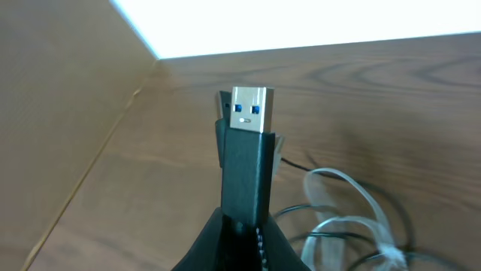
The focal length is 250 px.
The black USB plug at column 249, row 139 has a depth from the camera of 8.4 centimeters.
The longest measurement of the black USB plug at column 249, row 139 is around 4.7 centimeters.
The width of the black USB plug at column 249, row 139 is 1.8 centimeters.
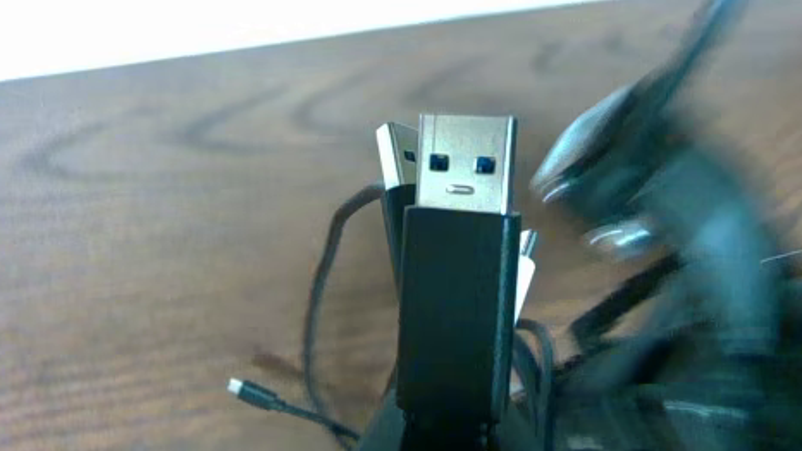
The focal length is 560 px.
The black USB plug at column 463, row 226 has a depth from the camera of 8.4 centimeters.
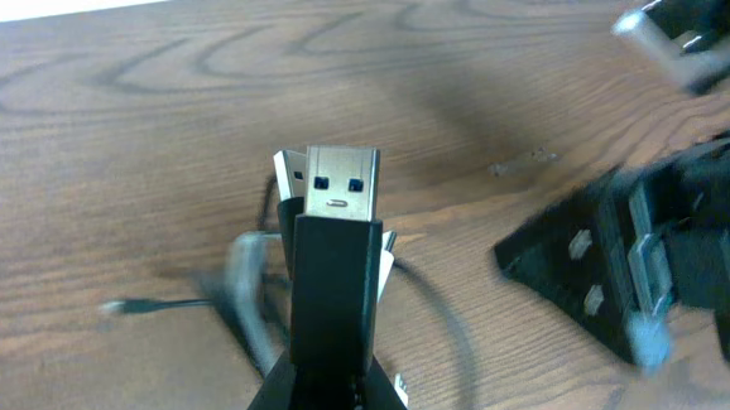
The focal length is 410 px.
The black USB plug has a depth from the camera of 8.4 centimeters.
